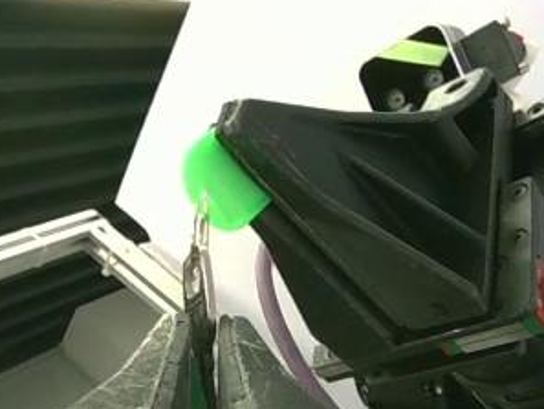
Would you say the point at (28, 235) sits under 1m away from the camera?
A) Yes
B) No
A

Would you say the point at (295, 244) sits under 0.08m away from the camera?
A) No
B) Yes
A

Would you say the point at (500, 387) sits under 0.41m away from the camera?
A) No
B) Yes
B

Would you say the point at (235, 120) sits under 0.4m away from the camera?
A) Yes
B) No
A

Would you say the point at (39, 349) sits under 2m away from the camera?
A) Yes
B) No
B

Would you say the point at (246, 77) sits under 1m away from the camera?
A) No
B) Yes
B

